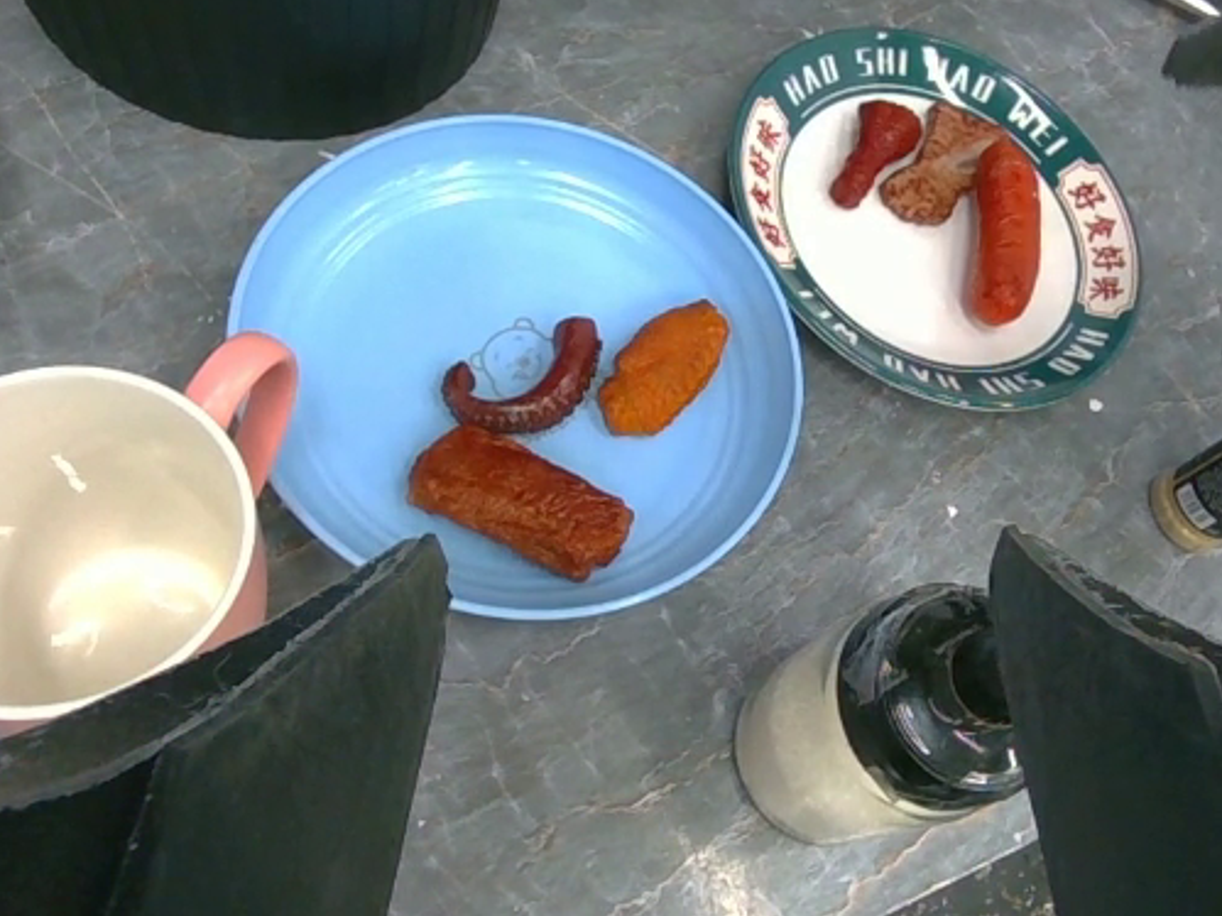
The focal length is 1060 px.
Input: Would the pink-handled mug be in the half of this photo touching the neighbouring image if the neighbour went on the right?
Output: No
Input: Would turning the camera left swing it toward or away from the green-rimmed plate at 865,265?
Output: Away from
